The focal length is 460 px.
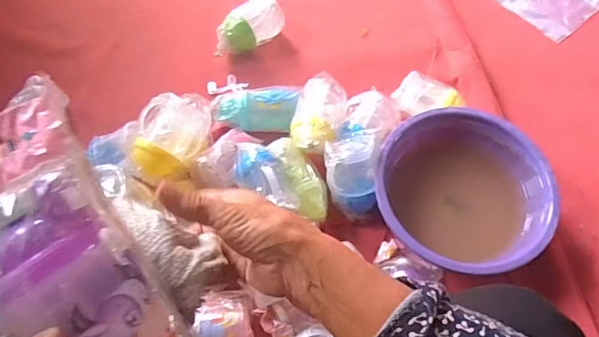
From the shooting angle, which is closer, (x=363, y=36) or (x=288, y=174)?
(x=288, y=174)

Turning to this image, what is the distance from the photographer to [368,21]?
3.424ft

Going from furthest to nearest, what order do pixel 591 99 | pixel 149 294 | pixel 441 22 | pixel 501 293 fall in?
pixel 441 22 > pixel 591 99 > pixel 501 293 > pixel 149 294

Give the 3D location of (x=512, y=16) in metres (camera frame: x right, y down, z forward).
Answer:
(0.482, -0.341, 1.046)

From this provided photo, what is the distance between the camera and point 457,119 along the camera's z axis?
0.82 metres

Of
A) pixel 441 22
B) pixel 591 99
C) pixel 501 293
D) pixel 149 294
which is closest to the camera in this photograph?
pixel 149 294

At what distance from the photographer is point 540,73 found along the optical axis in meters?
0.97

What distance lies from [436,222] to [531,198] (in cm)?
16.2

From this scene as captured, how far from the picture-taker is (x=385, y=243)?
789mm

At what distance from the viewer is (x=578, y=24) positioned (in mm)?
1036

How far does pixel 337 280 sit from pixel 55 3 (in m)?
1.07

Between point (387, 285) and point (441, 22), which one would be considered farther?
point (441, 22)

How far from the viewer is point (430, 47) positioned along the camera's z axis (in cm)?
101.1

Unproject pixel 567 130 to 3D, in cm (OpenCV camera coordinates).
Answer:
(52.3, -7.3, 89.7)

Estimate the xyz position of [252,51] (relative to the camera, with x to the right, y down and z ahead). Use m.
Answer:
(-0.101, -0.254, 1.018)

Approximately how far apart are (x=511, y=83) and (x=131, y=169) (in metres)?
0.76

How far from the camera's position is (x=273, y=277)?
1.044 ft

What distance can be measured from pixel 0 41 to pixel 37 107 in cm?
92.2

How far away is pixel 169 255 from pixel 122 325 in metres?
0.06

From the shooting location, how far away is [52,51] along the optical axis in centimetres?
103.0

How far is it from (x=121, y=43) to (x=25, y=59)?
0.654 ft

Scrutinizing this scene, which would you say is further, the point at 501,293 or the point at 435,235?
the point at 435,235

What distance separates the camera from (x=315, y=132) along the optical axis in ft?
2.61
